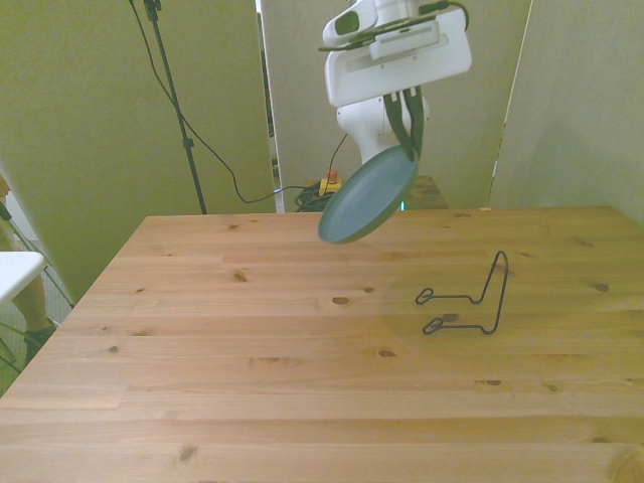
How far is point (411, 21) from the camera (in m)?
0.507
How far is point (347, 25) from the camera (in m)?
0.494
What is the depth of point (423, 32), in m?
0.517
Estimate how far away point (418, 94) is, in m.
0.543
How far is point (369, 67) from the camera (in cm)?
52.3
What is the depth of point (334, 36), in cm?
49.8
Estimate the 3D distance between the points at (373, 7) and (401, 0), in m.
0.035
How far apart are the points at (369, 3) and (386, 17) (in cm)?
2.6
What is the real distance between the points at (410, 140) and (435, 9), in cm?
16.9
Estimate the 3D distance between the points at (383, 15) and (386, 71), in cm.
6.6
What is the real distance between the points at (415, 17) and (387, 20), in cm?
5.2
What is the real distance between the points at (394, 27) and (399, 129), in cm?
12.7
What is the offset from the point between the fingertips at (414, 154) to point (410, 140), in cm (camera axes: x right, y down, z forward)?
-1.0, -1.6, -1.7
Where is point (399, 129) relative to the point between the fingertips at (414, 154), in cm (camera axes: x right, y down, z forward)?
-2.5, -3.1, -2.1
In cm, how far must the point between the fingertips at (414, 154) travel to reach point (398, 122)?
5.4
